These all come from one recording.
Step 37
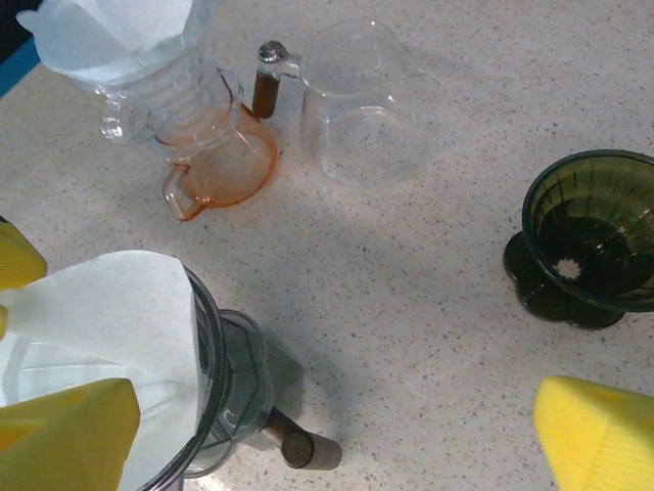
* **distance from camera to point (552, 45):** 0.39m
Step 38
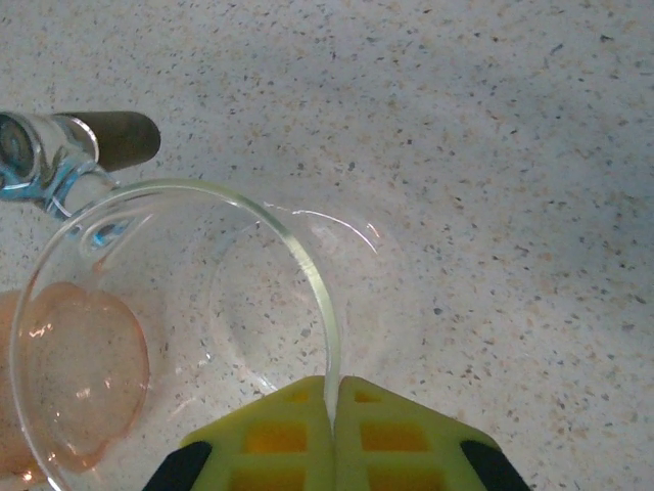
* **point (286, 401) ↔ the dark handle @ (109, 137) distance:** 0.11m
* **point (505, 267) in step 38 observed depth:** 0.17m
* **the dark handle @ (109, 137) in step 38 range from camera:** 0.14m
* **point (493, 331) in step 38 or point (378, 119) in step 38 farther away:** point (378, 119) in step 38
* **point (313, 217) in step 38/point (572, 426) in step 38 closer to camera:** point (572, 426) in step 38
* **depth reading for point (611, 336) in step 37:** 0.29m
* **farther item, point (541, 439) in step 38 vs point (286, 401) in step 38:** point (541, 439) in step 38
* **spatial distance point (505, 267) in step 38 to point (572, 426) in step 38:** 0.07m
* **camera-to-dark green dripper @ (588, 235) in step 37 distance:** 0.29m
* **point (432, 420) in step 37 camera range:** 0.29m
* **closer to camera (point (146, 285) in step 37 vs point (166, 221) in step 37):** point (146, 285) in step 37
